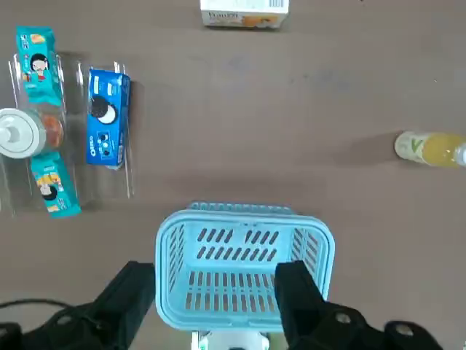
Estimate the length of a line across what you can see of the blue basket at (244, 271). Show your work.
Actual size ≈ 25.5 cm
Edges: (243, 328), (245, 204)
Size in pixels = √((245 - 243)² + (328 - 204)²) = 124 px
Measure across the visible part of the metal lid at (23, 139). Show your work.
Actual size ≈ 7.7 cm
Edges: (23, 110), (23, 158)
Size in pixels = 158 - 110 = 48 px
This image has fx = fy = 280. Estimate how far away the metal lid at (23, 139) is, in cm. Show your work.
Distance from the camera = focal length × actual size / size in pixels = 280 × 7.7 / 48 = 44.9 cm
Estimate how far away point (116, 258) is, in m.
0.681
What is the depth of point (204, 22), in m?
0.562
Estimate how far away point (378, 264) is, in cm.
72.5
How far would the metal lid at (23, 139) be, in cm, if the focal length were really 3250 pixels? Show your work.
Distance from the camera = focal length × actual size / size in pixels = 3250 × 7.7 / 48 = 521.4 cm
